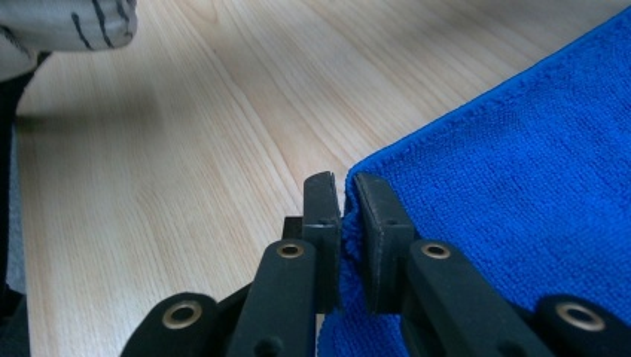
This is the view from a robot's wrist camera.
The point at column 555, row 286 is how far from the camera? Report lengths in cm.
8.9 cm
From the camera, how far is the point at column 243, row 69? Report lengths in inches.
7.1 in
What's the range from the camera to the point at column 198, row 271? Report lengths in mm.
128 mm
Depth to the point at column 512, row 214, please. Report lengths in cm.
10.1 cm
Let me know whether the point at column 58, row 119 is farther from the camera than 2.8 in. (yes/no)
Yes
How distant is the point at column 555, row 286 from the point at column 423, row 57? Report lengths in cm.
12.5 cm
